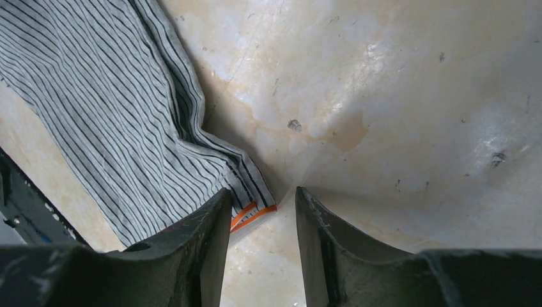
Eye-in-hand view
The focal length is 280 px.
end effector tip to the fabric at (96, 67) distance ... 16.0 cm.
